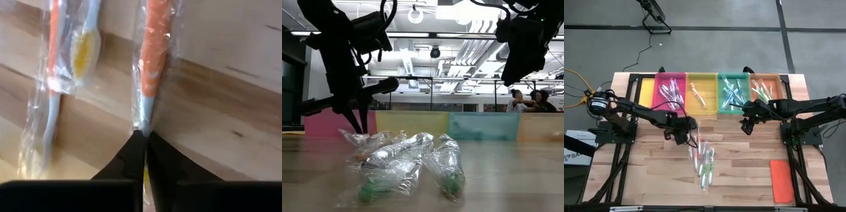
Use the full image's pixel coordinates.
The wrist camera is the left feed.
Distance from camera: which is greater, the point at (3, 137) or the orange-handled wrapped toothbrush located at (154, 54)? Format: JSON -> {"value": "point at (3, 137)"}
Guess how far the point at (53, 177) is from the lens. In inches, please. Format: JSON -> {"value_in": 5.8}
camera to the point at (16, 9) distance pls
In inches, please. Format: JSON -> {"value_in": 4.5}
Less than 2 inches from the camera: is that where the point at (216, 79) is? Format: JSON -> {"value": false}
